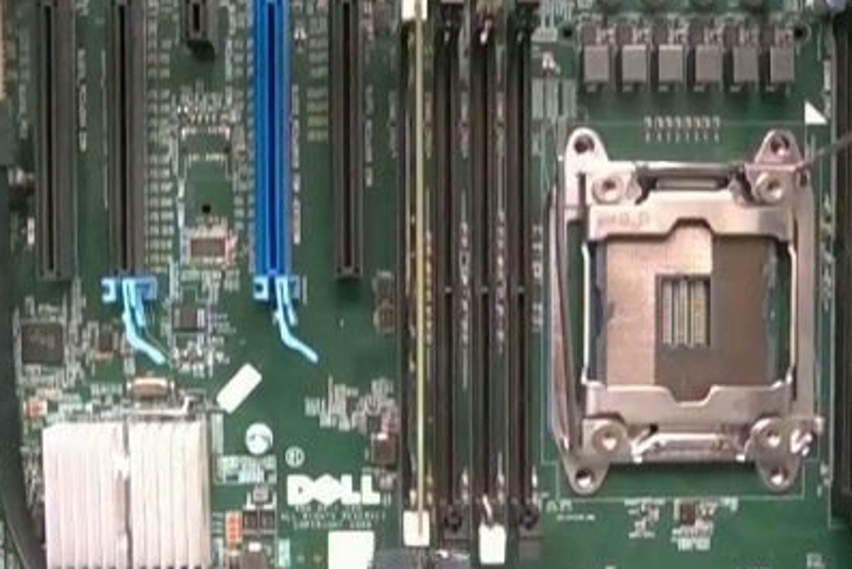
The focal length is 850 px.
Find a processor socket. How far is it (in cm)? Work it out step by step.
Location: (679, 260)
Endpoints: (682, 165), (685, 463)
Size in pixels = √((685 − 682)² + (463 − 165)²) = 298 px
True size ≈ 8.5 cm
Distance from the camera = focal length × true size / size in pixels = 850 × 8.5 / 298 = 24.2 cm
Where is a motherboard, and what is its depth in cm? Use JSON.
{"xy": [436, 235], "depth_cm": 24.1}
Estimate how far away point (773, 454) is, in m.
0.239
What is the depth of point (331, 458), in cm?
24.4
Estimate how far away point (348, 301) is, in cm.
24.3
